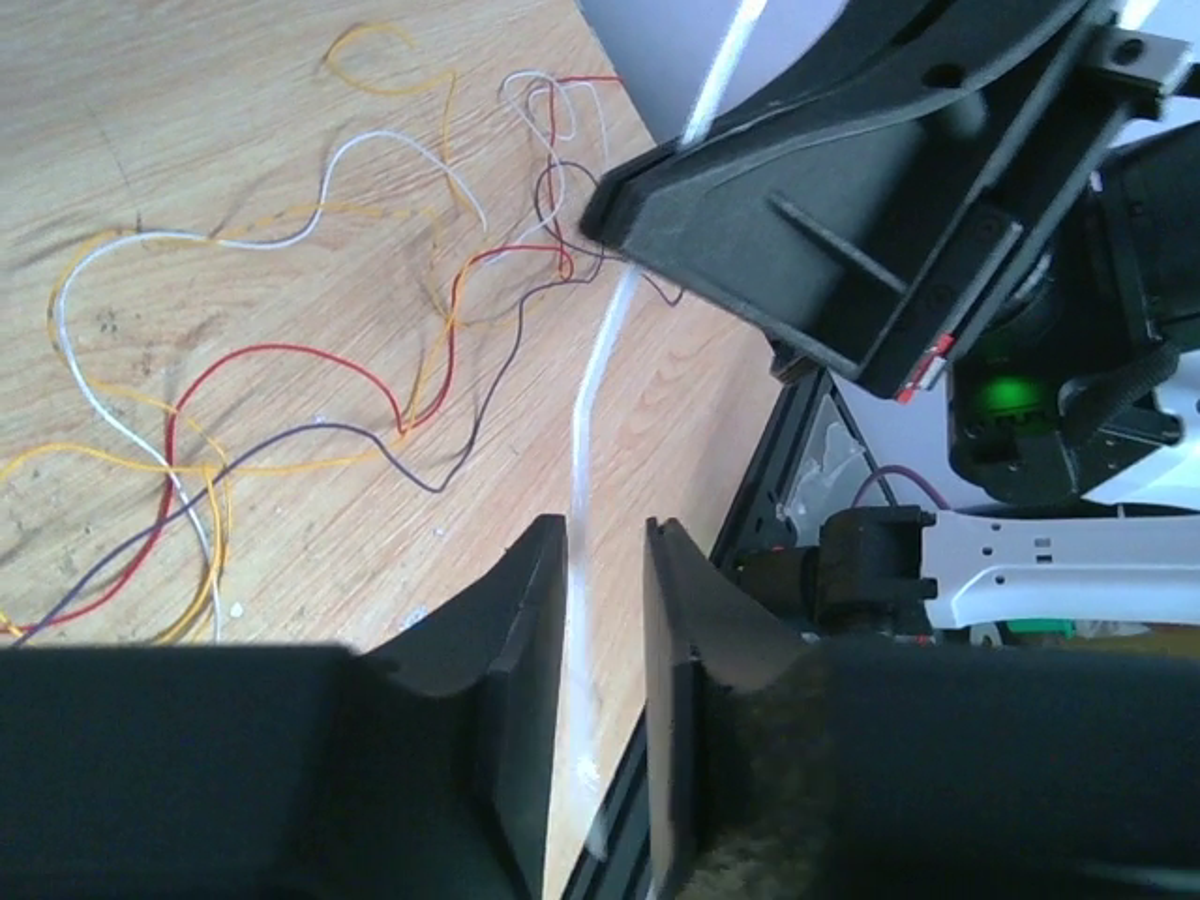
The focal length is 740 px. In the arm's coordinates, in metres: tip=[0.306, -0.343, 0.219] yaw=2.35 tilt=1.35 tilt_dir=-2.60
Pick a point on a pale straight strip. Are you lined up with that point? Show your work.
Pale straight strip: at (582, 698)
Going straight down, the gripper lands at: (192, 631)
Error right in the image: about 0.223 m
Error up in the image: about -0.018 m
Image right, in the arm's axes = (cos(yaw), sin(yaw)) = (cos(2.35), sin(2.35)) = (-0.703, 0.711)
Image up, in the arm's axes = (-sin(yaw), cos(yaw)) = (-0.711, -0.703)
Move = error right * image right + error up * image up = 0.223 * (-0.703, 0.711) + (-0.018) * (-0.711, -0.703) = (-0.144, 0.171) m
Target = tip + move = (0.306, -0.343) + (-0.144, 0.171) = (0.162, -0.172) m
Length of the move = sqrt((-0.144)^2 + 0.171^2) = 0.224 m
Lined up (within 0.02 m)? 0.224 >= 0.02, so no
